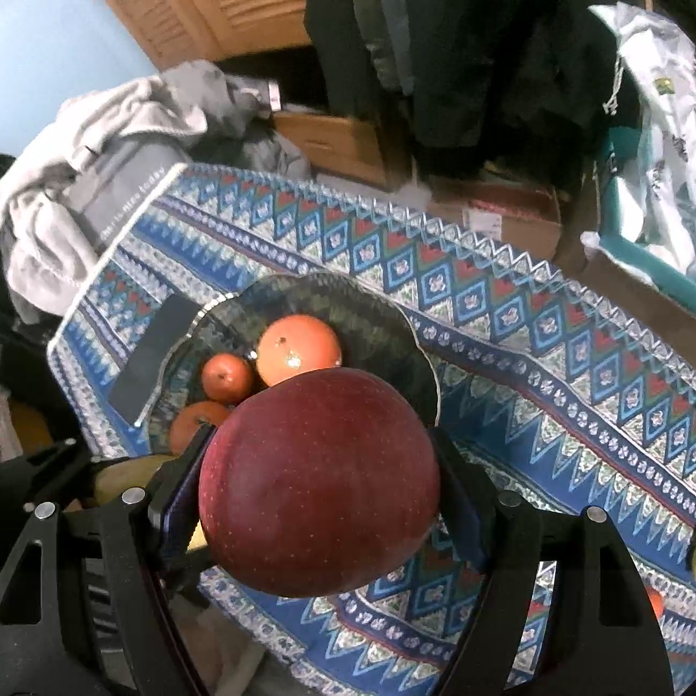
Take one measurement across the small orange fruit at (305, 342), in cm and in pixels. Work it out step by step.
Actual size ≈ 6.2 cm
Edges: (257, 357), (335, 334)
Apparent size = √((335 − 257)² + (357 − 334)²) = 81 px
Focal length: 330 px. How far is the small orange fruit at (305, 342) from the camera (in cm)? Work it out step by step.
Distance from the camera = focal length × actual size ÷ apparent size = 330 × 6.2 ÷ 81 = 25.3 cm
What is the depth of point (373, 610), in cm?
17.1
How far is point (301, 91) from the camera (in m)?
0.728
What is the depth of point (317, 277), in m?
0.273
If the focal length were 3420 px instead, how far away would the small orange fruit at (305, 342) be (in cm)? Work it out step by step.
Distance from the camera = focal length × actual size ÷ apparent size = 3420 × 6.2 ÷ 81 = 261.8 cm
